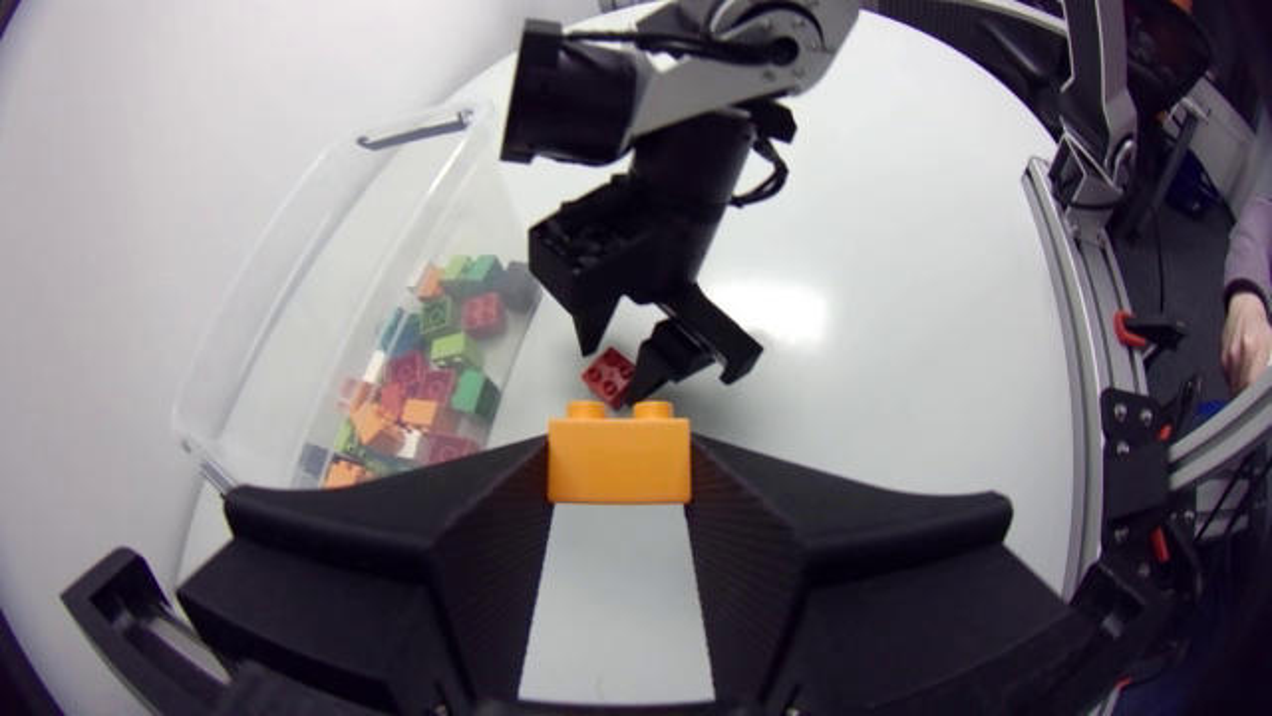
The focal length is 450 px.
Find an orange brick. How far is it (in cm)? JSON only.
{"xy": [619, 442], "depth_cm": 9.5}
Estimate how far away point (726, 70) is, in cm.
15.7
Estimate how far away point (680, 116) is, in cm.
17.0
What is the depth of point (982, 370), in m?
0.257
